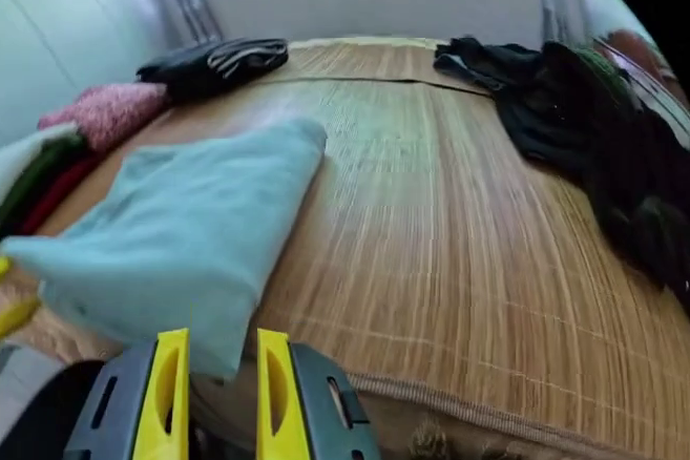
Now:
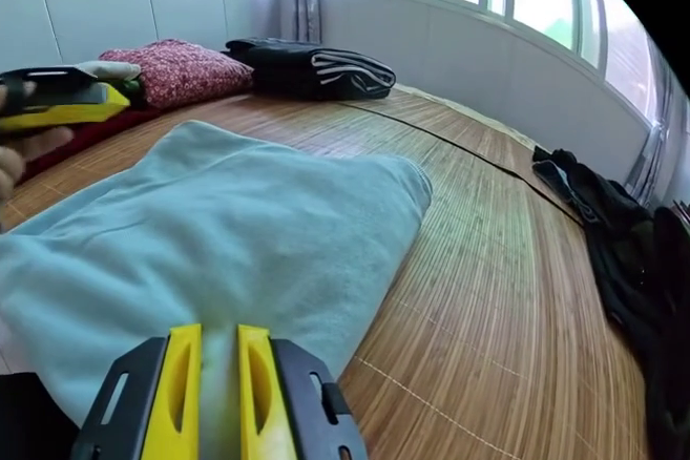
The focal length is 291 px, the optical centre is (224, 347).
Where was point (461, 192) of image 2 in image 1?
[359, 118]
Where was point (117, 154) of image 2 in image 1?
[87, 198]
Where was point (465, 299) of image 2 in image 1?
[367, 194]
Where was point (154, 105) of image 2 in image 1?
[100, 149]
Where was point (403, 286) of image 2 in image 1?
[315, 204]
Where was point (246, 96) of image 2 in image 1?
[169, 111]
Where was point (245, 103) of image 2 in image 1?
[171, 117]
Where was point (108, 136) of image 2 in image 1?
[72, 186]
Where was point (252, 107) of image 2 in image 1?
[179, 118]
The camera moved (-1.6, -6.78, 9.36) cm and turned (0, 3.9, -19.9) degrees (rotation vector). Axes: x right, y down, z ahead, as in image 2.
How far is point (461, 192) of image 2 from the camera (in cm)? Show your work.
Match in image 1: (359, 118)
Lens distortion: too large to triangulate
Estimated depth ~ 28.9 cm
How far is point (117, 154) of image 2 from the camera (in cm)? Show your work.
Match in image 1: (87, 198)
Lens distortion: too large to triangulate
Estimated depth ~ 40.9 cm
